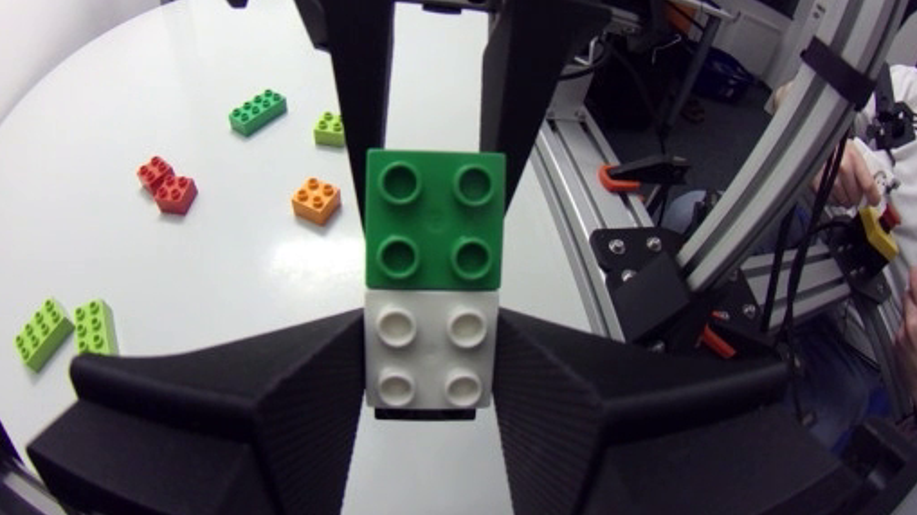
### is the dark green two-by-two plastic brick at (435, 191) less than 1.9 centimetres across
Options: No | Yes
No

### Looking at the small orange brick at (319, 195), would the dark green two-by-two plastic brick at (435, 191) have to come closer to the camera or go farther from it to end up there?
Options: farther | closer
farther

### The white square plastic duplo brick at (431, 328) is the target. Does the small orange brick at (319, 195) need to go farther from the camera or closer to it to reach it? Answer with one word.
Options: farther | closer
closer

